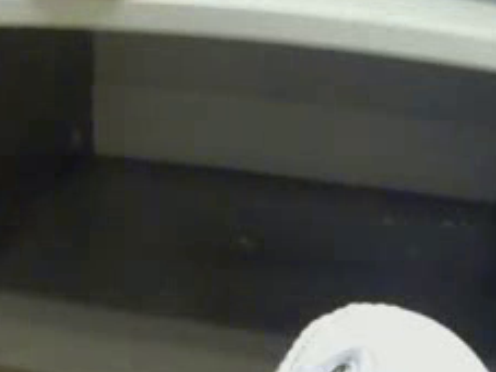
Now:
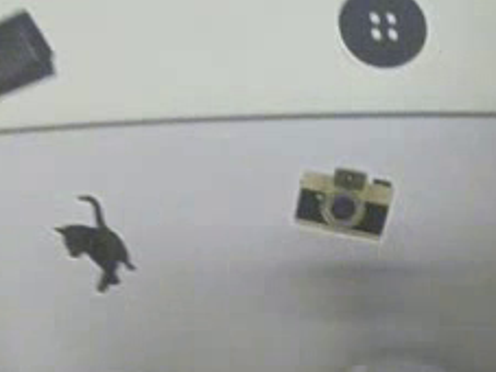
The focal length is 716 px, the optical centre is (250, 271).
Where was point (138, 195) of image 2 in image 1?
out of view
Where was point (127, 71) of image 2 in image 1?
out of view
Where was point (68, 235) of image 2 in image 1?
out of view
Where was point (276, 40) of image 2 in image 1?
out of view
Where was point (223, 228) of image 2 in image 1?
out of view
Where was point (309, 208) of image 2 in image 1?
out of view
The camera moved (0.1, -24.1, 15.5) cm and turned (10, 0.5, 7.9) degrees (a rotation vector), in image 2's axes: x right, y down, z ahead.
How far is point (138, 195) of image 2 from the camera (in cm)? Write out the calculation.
Same point in image 1: out of view, so can't triangulate
Depth ≈ 32.5 cm
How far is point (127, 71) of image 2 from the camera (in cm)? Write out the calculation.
Same point in image 1: out of view, so can't triangulate
Depth ≈ 30.3 cm
